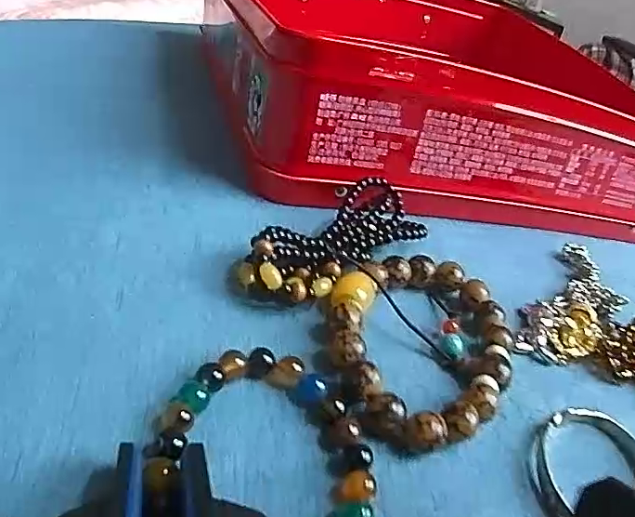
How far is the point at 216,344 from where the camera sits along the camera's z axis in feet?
0.500

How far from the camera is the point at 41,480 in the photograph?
0.106m

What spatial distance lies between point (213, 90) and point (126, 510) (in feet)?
0.862

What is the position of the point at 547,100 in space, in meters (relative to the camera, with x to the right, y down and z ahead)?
(0.098, -0.065, 0.219)

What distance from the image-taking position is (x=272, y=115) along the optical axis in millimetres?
204

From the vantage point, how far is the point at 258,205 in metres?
0.216

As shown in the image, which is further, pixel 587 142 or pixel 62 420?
pixel 587 142

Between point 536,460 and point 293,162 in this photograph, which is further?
point 293,162

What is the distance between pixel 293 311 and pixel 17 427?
8.7cm

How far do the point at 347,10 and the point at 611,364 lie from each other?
1.018ft

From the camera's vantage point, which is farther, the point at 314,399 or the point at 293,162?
the point at 293,162

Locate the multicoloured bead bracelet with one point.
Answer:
[255, 433]

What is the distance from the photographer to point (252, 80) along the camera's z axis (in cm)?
22.2

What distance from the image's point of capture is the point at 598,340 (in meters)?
0.194

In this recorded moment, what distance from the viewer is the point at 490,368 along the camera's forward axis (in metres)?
0.162

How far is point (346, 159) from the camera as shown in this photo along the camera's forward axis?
21.4 centimetres

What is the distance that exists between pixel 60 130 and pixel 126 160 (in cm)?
4.2

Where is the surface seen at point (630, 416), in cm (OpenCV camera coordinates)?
(11.4, 4.9, 17.5)

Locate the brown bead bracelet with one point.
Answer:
(418, 359)
